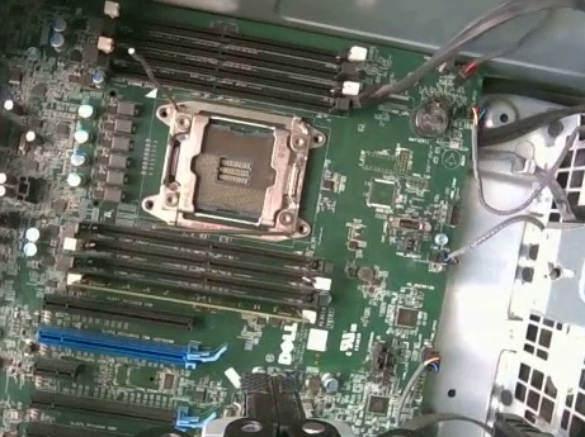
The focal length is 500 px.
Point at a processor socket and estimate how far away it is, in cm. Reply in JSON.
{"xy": [234, 172], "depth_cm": 30.5}
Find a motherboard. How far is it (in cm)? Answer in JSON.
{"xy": [208, 222], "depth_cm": 30.8}
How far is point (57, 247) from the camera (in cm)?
30.6
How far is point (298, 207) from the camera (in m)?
0.311
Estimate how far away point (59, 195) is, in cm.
30.5
